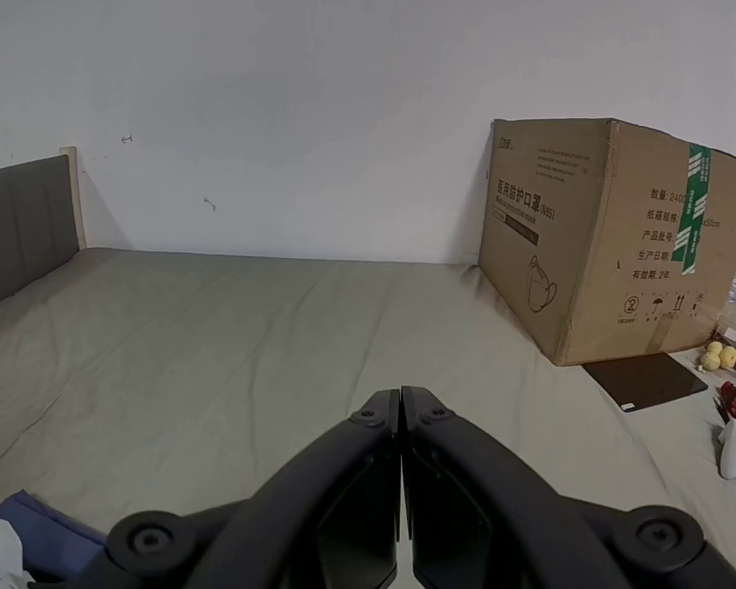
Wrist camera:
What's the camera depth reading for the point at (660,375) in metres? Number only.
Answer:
0.596
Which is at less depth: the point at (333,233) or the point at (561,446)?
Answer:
point at (561,446)
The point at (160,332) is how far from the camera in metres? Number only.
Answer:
0.700
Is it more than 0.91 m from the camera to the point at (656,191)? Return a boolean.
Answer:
False
